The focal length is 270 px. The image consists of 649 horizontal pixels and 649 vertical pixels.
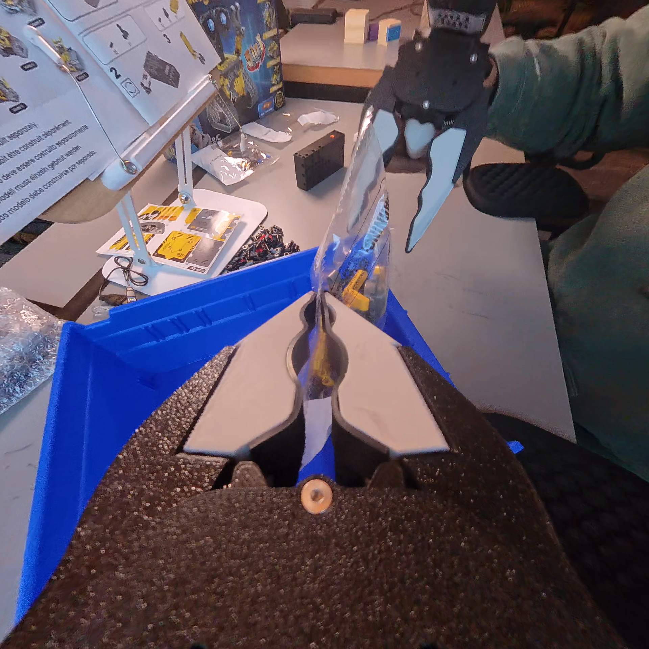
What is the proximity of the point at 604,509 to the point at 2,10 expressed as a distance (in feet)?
1.867

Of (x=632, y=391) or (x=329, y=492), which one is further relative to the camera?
(x=632, y=391)

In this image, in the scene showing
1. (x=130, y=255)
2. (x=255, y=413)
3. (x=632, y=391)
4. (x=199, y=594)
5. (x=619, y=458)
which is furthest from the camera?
(x=130, y=255)

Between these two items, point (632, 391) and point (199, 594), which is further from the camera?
point (632, 391)

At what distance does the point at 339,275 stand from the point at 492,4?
198 mm

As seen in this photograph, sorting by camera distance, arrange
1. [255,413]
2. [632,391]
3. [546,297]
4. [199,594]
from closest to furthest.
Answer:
[199,594]
[255,413]
[632,391]
[546,297]

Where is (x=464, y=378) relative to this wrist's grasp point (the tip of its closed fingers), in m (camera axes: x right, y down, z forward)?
(0.152, 0.073, 0.143)

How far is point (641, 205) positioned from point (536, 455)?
10.55 inches

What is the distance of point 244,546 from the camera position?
4.6cm

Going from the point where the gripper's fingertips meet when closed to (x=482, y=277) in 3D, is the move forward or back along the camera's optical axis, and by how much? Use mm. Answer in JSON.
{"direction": "forward", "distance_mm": 216}

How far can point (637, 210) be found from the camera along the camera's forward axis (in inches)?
10.70

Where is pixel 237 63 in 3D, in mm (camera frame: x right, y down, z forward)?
(-165, -497, 518)

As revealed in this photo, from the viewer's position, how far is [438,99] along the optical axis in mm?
221

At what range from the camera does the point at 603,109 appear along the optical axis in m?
0.322

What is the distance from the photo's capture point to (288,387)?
80 mm

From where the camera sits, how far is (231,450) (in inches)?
2.52

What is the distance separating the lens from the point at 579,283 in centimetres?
31.2

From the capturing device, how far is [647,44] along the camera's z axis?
28.4cm

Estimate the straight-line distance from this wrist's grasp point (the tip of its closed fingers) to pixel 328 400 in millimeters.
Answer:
147

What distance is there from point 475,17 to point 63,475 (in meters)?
0.409

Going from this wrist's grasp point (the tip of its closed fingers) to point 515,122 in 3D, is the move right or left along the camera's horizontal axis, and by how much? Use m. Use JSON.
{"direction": "right", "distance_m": 0.226}

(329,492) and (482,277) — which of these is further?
(482,277)

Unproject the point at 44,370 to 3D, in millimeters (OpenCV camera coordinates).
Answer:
(-313, 52, 304)

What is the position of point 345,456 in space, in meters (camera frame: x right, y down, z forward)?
(0.006, 0.037, 0.076)

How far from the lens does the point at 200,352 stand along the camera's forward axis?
0.304 m

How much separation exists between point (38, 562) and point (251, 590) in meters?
0.195

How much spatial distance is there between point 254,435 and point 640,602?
1.026 feet
